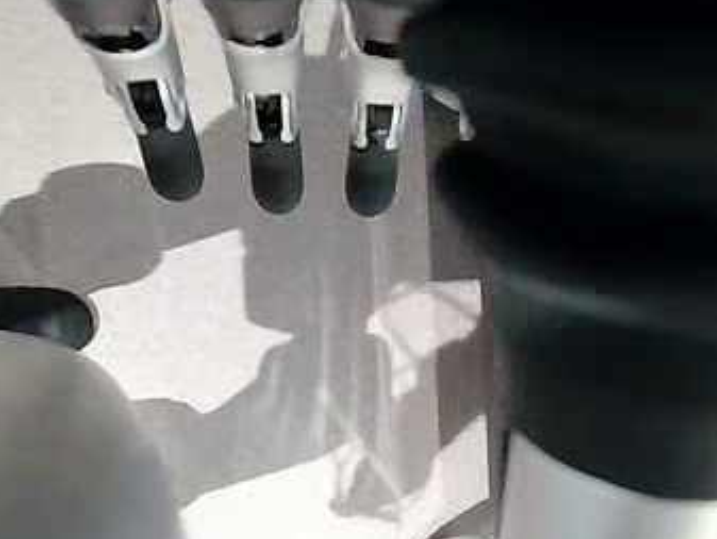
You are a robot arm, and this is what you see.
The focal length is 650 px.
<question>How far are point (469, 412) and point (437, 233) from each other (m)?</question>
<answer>0.212 meters</answer>
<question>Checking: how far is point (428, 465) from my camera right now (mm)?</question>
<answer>742 millimeters</answer>
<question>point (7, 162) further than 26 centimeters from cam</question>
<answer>Yep</answer>
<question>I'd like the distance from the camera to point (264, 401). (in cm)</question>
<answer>67.3 centimeters</answer>
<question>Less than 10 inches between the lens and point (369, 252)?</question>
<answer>Nope</answer>
